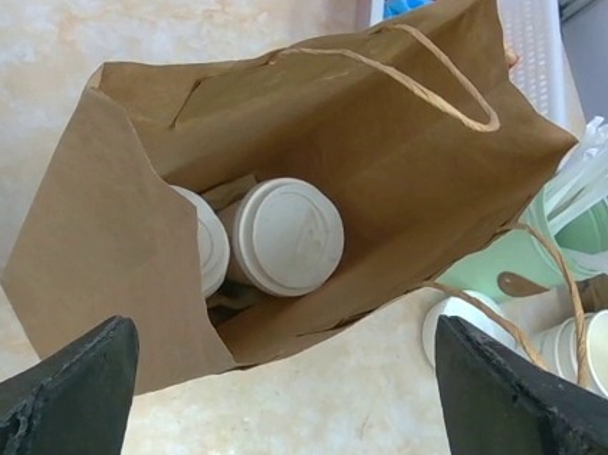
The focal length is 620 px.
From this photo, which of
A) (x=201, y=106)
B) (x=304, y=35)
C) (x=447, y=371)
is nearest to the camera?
(x=447, y=371)

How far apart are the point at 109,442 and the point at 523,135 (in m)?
0.300

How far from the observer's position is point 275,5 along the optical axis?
707mm

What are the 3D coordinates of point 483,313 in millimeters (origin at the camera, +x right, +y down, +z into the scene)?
(188, 91, 655)

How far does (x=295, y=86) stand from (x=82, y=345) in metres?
0.232

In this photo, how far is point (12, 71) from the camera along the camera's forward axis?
530mm

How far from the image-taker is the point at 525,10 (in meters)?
0.815

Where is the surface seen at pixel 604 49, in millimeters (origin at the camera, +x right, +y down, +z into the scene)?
(471, -279, 994)

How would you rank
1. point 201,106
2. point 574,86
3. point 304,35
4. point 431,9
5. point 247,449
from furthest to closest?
point 574,86 > point 304,35 > point 247,449 > point 431,9 > point 201,106

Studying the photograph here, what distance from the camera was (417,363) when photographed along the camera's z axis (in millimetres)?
640

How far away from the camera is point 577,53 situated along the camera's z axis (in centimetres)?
103.8

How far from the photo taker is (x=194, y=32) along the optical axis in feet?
2.096

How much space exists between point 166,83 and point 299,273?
232 mm

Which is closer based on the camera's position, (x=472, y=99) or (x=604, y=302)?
(x=472, y=99)

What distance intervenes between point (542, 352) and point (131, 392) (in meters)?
0.548

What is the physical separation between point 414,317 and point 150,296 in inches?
16.64

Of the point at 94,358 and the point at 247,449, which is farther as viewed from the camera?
the point at 247,449

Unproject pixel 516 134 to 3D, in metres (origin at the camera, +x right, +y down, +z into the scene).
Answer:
(0.120, -0.052, 0.356)

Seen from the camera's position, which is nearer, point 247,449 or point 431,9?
point 431,9

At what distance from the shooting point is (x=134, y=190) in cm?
26.1

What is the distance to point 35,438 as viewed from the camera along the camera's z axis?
3.40 inches

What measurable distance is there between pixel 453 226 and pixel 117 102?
22.9 centimetres

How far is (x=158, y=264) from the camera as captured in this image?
0.883 ft
